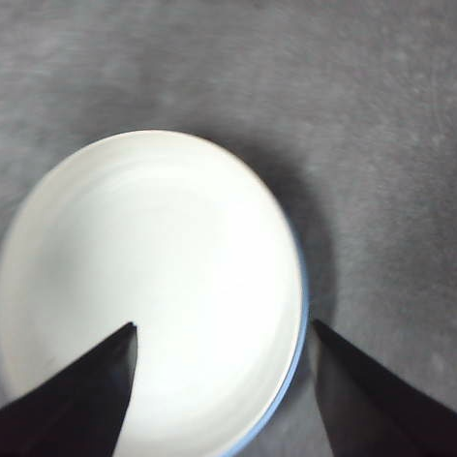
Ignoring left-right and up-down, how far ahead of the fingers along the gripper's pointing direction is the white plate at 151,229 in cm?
16.8 centimetres

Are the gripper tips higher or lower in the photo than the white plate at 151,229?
Lower

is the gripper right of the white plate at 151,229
Yes

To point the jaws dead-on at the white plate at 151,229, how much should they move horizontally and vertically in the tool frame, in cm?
4.7 centimetres to the left and 3.3 centimetres down

